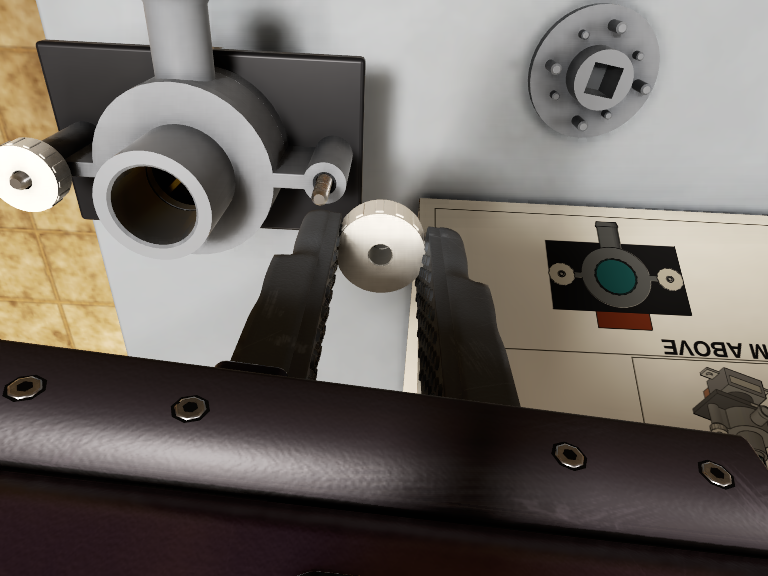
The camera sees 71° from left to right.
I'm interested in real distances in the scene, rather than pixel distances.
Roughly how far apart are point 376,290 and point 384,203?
26 millimetres

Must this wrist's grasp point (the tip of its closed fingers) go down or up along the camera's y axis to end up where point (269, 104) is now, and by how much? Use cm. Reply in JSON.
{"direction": "up", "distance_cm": 6.6}

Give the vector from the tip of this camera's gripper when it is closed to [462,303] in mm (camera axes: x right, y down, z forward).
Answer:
(19, 16, -40)

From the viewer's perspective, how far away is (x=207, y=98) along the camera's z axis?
0.644ft

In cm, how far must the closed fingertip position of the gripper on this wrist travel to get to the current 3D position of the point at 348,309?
21.1

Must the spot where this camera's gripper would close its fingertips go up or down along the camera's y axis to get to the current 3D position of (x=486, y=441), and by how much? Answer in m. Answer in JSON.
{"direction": "down", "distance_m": 0.033}

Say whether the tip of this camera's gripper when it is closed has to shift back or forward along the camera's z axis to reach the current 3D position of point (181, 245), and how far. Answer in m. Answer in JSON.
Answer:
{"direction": "forward", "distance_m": 0.029}

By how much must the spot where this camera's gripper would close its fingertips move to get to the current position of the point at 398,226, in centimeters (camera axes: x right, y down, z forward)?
(0.5, -0.5, -1.3)

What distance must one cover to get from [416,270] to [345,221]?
0.03m

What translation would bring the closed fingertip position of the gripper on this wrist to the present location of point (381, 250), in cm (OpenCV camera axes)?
(0.0, 0.1, 0.1)

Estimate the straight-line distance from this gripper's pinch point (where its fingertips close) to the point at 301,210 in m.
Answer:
0.10

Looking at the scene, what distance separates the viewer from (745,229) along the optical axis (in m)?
0.32

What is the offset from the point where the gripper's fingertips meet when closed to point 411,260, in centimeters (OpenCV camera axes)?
(0.9, 0.4, -0.8)

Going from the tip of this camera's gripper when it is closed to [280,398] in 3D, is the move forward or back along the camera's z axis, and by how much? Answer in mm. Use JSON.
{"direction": "back", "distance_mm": 90}

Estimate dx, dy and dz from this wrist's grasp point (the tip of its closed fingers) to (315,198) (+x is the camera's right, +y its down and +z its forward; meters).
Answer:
(-0.024, -0.021, 0.033)

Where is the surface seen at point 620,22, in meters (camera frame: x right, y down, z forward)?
(0.113, -0.127, 0.259)

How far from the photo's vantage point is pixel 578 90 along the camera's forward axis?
27.3 centimetres

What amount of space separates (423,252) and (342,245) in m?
0.02

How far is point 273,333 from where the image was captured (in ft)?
0.34

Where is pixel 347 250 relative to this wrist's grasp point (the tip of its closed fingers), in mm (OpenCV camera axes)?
(-9, 1, -9)
